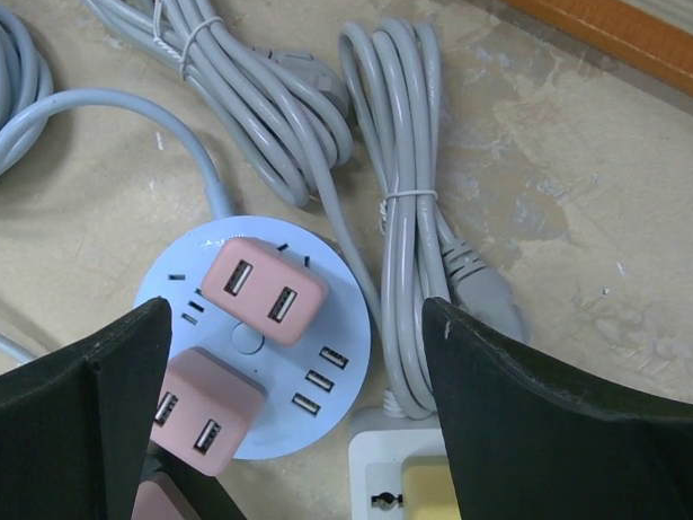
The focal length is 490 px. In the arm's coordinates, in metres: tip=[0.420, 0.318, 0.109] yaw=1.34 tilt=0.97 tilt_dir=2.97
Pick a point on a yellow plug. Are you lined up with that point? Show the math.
Yellow plug: pixel (429, 498)
Spot straight below the gripper: (301, 305)
Offset right in the picture ~ 0.044 m
Offset up in the picture ~ -0.069 m
Picture right, in the arm's axes = (cos(yaw), sin(yaw)) = (cos(1.34), sin(1.34)) = (0.229, 0.973)
Picture up, in the arm's axes = (-sin(yaw), cos(yaw)) = (-0.973, 0.229)
Move = offset right * picture right + offset up * picture up = 0.044 * (0.229, 0.973) + (-0.069) * (-0.973, 0.229) = (0.077, 0.027) m
New position = tip + move = (0.420, 0.318) + (0.077, 0.027) = (0.497, 0.345) m
Length of the move = sqrt(0.077**2 + 0.027**2) = 0.082 m
Lined up (within 0.02 m)? 0.082 >= 0.02, so no
